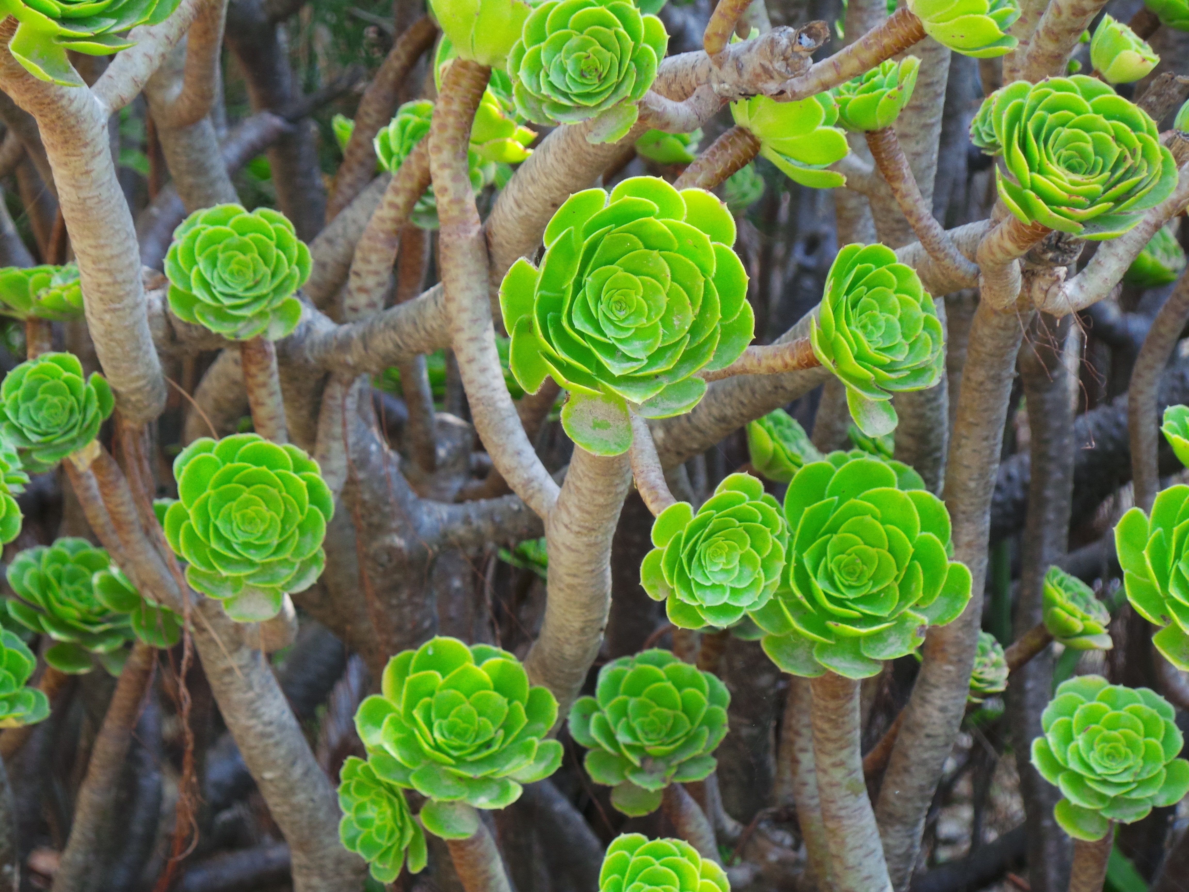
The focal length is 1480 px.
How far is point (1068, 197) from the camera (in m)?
1.04
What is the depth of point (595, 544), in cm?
121.3
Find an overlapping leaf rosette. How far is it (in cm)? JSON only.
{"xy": [628, 304], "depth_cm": 95.9}
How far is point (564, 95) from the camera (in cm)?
104.6
